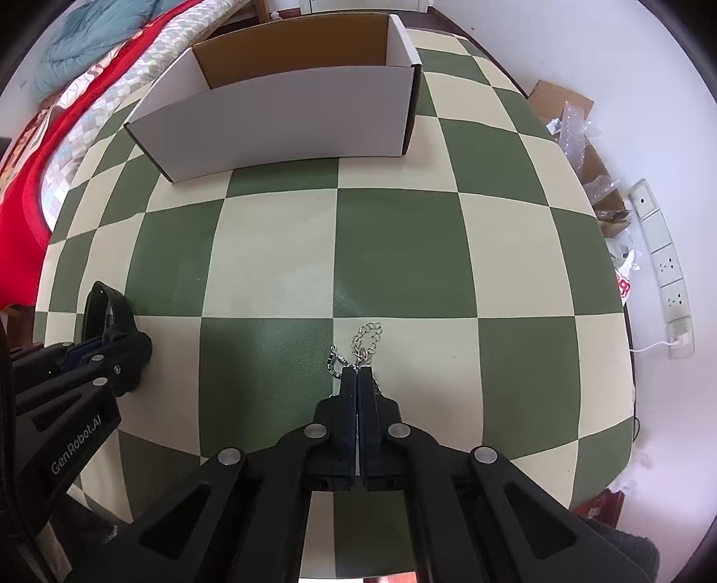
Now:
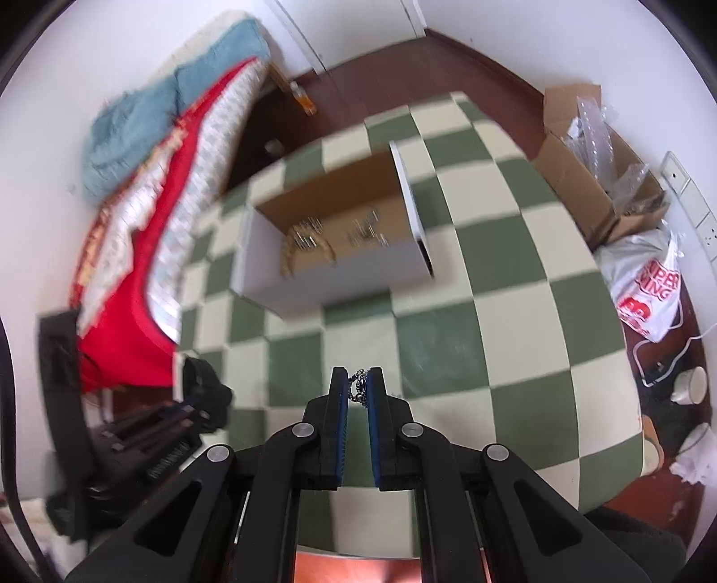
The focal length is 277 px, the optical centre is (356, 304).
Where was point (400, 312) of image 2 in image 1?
[347, 185]
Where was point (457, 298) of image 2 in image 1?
[435, 186]
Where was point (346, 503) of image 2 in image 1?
hidden
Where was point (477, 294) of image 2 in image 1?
[462, 189]
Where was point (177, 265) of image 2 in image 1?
[84, 145]
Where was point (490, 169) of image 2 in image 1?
[486, 88]
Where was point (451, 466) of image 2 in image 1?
on the gripper
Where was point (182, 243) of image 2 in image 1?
[98, 122]
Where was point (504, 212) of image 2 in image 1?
[499, 126]
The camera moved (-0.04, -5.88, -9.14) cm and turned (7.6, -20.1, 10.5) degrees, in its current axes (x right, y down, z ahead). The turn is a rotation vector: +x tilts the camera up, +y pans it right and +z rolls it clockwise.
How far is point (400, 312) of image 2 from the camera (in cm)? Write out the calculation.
Same point in image 1: (347, 185)
Lens distortion: too large to triangulate
Depth ≈ 24.6 cm
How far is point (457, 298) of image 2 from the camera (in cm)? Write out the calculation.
Same point in image 1: (435, 186)
Lens distortion: too large to triangulate
Depth ≈ 22.9 cm
